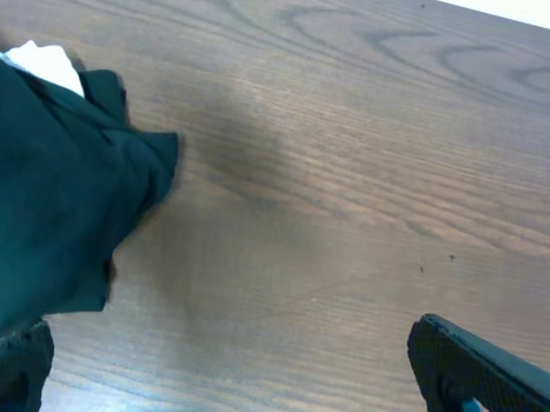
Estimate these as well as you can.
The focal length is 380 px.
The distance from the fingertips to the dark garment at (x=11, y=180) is 213 mm.
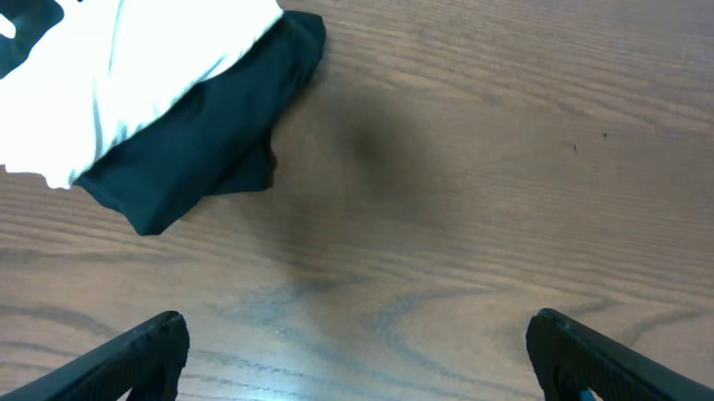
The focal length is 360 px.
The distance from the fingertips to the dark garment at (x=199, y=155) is 186 mm.
